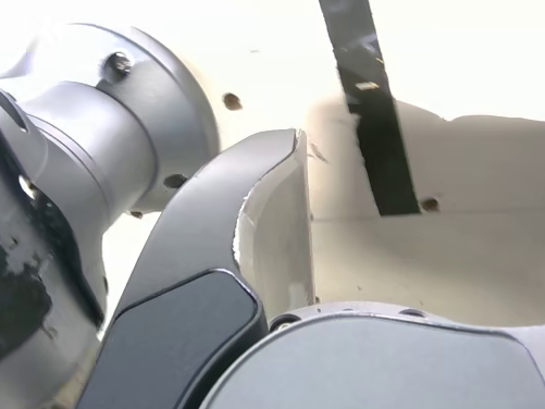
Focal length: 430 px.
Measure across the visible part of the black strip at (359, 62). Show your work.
Real size ≈ 1.7 cm
Opposite edges: (339, 68), (381, 56)
Size in pixels = √((381 - 339)² + (68 - 56)²) = 44 px
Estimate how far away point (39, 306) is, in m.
0.141
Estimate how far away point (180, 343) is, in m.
0.064
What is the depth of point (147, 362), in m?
0.062
